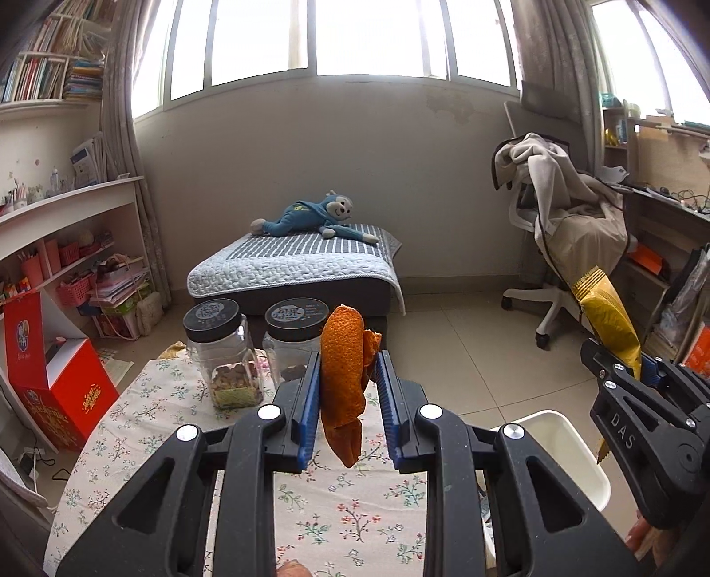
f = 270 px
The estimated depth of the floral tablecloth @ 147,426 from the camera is 33.4cm.
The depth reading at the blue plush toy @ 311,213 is 89.9cm.
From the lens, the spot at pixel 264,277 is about 64.3cm away.
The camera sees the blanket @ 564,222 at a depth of 66.4cm.
